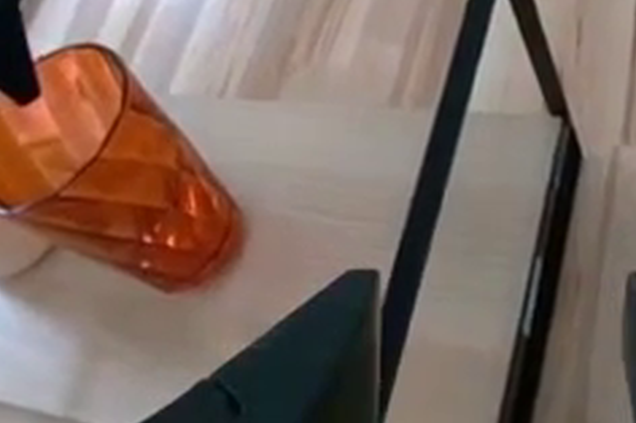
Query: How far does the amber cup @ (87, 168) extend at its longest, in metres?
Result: I'd guess 0.118 metres.
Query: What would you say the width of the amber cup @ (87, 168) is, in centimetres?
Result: My estimate is 7.3 centimetres.
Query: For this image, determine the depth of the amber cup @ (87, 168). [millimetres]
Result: That's 373 millimetres.
